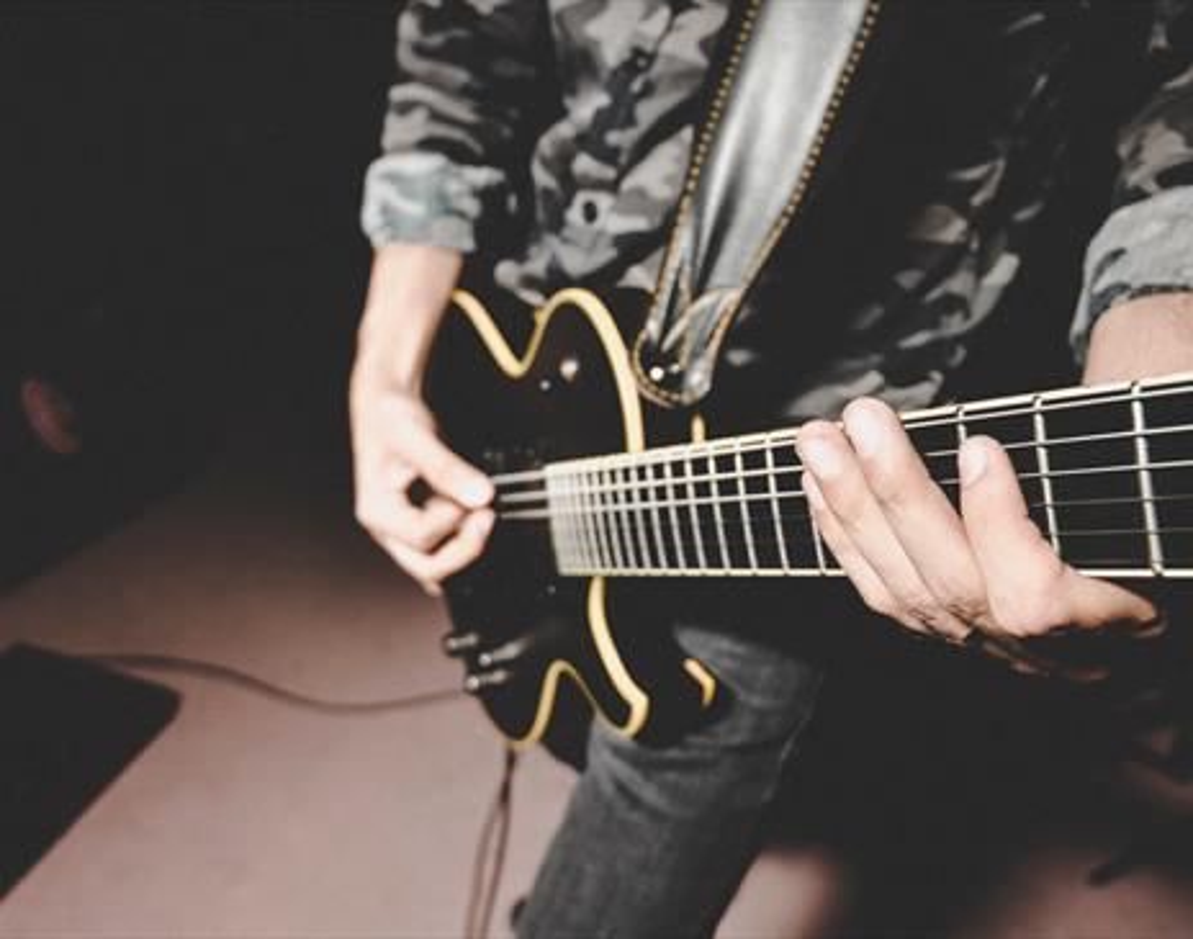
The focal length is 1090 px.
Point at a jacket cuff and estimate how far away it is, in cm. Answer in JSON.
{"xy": [425, 199], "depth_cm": 91.8}
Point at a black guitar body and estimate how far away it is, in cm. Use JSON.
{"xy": [515, 580], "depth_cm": 87.1}
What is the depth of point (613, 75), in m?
0.781
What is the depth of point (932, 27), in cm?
71.0
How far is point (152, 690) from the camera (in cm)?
129.5
